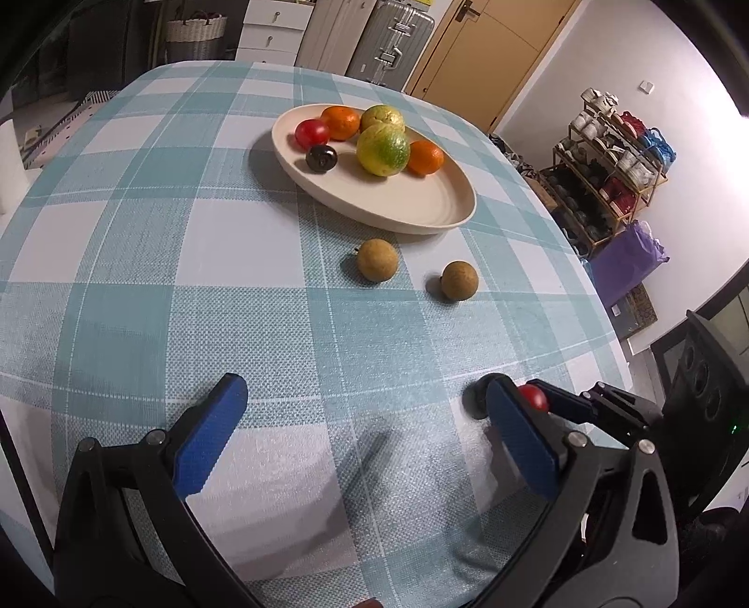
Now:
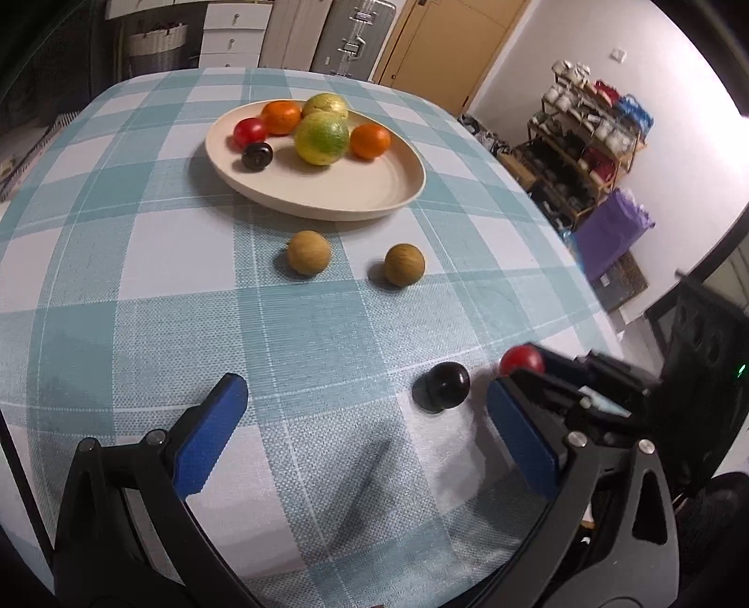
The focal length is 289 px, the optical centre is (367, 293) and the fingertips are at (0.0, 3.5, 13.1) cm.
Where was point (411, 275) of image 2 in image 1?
[467, 292]
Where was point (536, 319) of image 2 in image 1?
[562, 341]
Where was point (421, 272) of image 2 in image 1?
[475, 289]
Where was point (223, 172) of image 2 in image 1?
[292, 169]
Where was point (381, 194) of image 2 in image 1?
[435, 210]
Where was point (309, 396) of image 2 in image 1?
[374, 397]
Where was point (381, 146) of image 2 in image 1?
[435, 164]
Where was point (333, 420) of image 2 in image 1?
[395, 421]
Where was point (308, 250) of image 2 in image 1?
[380, 258]
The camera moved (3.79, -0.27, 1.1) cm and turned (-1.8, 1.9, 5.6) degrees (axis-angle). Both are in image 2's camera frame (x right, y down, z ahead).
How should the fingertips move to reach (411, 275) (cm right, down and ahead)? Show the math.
In image 1: (467, 292)
Lens distortion: too large to triangulate
Depth by eye ≈ 20.5 cm
Right of the camera = (x − centre x) × depth ÷ focal length = (411 − 367) × 20.5 ÷ 289 = 3.1 cm
Down from the camera = (y − centre y) × depth ÷ focal length = (275 − 293) × 20.5 ÷ 289 = -1.3 cm
Offset = (right, down, depth) − fingertips = (3.1, -1.3, 20.5) − (0.0, 3.5, 13.1) = (3.1, -4.8, 7.4) cm
Would the fingertips close on that exact spot? no
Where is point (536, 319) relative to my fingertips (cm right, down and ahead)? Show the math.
In image 1: (562, 341)
Lens distortion: too large to triangulate
Depth by eye ≈ 26.6 cm
Right of the camera ≈ 17.8 cm
Down from the camera ≈ 2.7 cm
Offset = (right, down, depth) − fingertips = (17.8, 2.7, 26.6) − (0.0, 3.5, 13.1) = (17.8, -0.8, 13.5) cm
Would the fingertips close on that exact spot? no
